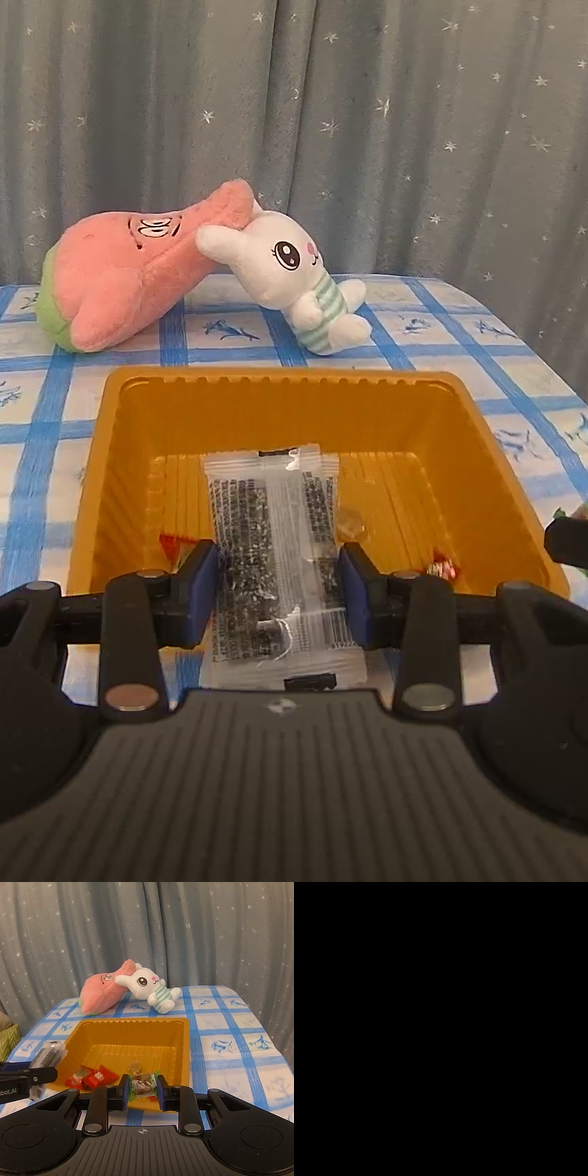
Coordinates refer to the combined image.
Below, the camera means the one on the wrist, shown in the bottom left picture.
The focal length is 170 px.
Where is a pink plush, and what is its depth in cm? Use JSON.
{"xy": [100, 994], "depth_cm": 50.6}
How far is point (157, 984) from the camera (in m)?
0.483
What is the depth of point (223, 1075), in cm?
30.5
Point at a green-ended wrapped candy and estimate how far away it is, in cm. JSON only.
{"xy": [141, 1084], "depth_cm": 13.2}
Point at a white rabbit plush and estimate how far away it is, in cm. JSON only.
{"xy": [152, 987], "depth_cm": 47.2}
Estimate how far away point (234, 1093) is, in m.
0.269
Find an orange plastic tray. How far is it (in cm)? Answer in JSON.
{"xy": [185, 1040], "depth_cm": 30.6}
